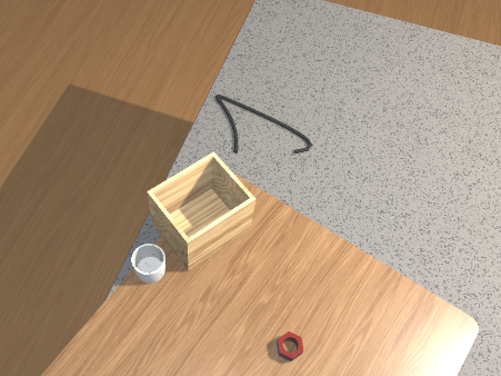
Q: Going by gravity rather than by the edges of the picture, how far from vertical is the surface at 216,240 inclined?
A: 0°.
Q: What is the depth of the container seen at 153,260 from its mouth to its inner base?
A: 3.5 centimetres.
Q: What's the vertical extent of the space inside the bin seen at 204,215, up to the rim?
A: 9.0 centimetres.
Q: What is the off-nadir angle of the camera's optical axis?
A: 32°.
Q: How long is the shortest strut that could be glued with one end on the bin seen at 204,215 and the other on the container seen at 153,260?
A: 2.0 centimetres.
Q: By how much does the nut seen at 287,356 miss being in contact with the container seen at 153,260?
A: 18.4 centimetres.
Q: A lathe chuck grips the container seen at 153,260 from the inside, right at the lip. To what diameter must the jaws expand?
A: 4.3 centimetres.
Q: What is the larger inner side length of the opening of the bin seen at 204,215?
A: 10.5 centimetres.
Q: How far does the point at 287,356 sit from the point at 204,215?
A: 24.4 centimetres.
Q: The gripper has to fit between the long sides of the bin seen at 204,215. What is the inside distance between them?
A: 8.6 centimetres.
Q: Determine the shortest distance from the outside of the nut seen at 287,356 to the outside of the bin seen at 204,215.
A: 15.6 centimetres.
